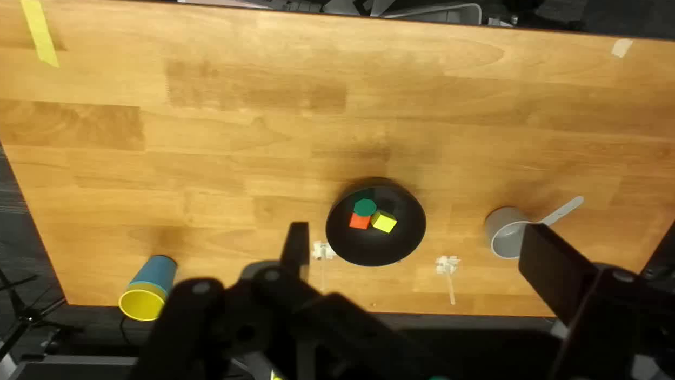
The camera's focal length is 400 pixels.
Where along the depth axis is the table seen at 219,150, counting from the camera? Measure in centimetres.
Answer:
Around 65.7cm.
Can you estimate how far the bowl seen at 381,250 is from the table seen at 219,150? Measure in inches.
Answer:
It comes to 13.5in.
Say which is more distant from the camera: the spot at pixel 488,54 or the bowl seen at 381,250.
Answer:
The bowl seen at 381,250 is farther.
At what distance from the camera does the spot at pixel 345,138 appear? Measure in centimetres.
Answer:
Somewhere near 65.0cm.
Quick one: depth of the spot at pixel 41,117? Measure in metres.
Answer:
Roughly 0.623m.
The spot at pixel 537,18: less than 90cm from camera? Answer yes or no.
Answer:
no
